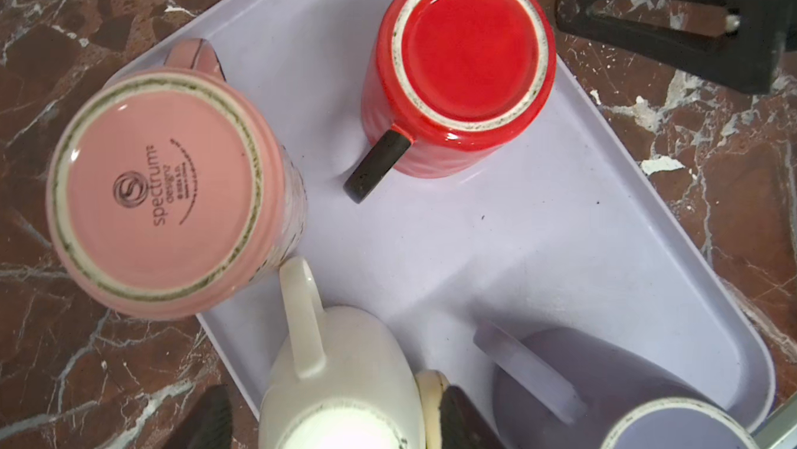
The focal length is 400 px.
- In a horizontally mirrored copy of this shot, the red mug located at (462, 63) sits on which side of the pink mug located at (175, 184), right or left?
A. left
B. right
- A
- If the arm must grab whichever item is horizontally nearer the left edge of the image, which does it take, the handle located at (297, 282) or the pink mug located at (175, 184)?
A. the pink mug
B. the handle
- A
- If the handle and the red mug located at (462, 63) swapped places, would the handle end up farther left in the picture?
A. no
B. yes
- A
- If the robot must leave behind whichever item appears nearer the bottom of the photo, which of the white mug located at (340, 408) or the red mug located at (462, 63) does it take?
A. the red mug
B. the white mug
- A
